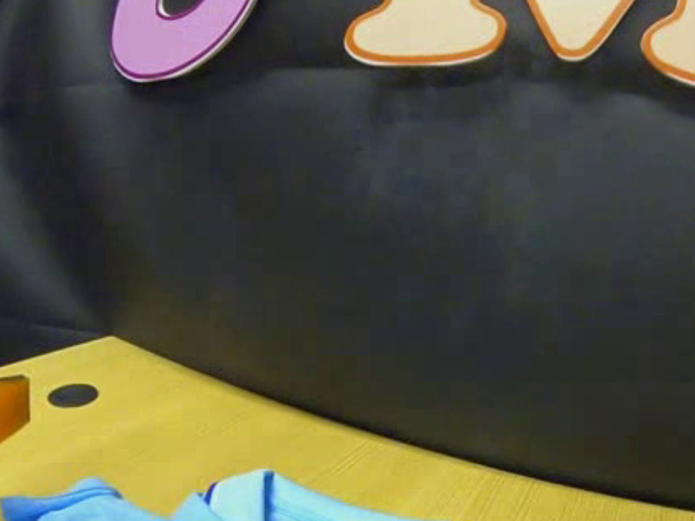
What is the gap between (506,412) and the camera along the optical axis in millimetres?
363

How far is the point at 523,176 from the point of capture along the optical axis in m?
0.336

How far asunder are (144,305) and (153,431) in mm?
149

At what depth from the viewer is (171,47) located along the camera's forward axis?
1.510 feet

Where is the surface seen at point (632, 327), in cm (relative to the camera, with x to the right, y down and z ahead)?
(18.3, 4.8, 31.0)

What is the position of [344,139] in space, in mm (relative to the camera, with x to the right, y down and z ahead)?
(-7, -101, 396)

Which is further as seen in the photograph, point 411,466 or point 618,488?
point 411,466

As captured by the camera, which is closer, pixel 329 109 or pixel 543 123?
pixel 543 123

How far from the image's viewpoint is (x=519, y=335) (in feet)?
1.147

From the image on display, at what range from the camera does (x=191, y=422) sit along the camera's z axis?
1.534 feet

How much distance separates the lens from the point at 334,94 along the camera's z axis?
396mm

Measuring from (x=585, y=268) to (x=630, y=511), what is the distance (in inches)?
8.08

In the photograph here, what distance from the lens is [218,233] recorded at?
463 mm

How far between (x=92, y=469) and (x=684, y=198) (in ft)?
1.613

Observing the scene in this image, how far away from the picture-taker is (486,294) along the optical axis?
35.7 cm

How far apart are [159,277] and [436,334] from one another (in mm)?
286

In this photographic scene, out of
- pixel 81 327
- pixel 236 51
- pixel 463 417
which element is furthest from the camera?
pixel 81 327

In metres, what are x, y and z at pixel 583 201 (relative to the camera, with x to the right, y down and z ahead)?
(0.148, -0.046, 0.318)

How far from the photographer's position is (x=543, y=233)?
0.333m

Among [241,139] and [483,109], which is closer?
[483,109]

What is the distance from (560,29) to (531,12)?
0.026 metres

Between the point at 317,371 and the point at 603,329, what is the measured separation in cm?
23.5

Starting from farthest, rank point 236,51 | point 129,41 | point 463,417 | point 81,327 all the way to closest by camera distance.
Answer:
point 81,327, point 129,41, point 236,51, point 463,417
